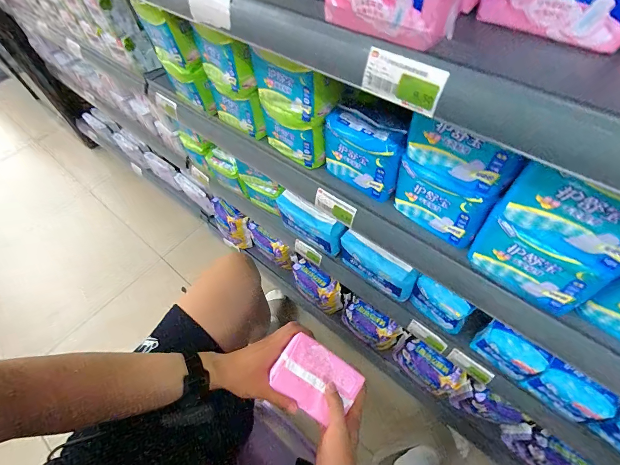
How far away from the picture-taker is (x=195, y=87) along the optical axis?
0.610 meters

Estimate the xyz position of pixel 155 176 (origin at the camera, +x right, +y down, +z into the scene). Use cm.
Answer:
(-60.5, -22.0, 126.7)

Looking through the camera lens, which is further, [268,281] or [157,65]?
[268,281]

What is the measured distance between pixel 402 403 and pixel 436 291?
457mm

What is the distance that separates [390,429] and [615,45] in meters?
0.909

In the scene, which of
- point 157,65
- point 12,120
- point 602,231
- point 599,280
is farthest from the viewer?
point 12,120

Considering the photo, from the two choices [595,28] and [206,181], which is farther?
[206,181]

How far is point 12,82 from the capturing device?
5.904 feet

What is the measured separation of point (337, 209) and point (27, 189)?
6.301ft

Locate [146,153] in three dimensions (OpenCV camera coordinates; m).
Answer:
(-0.604, -0.292, 1.196)

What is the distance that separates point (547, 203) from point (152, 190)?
1.346 meters

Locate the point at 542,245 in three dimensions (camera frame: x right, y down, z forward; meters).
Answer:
(0.252, 0.014, 0.342)

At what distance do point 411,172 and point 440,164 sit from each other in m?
0.045

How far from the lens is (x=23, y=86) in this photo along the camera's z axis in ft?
5.734

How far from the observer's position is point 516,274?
390 millimetres

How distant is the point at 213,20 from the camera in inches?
15.85

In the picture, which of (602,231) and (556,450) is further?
(556,450)

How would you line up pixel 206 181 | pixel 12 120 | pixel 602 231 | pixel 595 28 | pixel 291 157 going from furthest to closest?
pixel 12 120 → pixel 206 181 → pixel 291 157 → pixel 602 231 → pixel 595 28

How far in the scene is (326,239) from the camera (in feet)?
2.295

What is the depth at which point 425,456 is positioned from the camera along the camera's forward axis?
32.49 inches

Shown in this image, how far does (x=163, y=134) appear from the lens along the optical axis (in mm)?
952

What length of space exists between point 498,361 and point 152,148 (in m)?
1.223

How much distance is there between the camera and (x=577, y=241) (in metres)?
0.314
